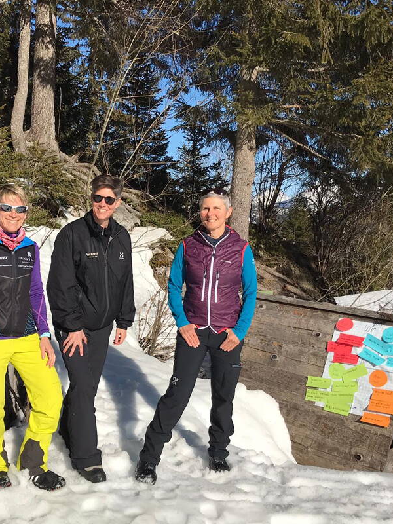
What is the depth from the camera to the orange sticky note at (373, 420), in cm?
413.3
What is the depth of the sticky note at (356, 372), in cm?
430.5
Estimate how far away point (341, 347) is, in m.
4.434
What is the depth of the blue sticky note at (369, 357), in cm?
428.1
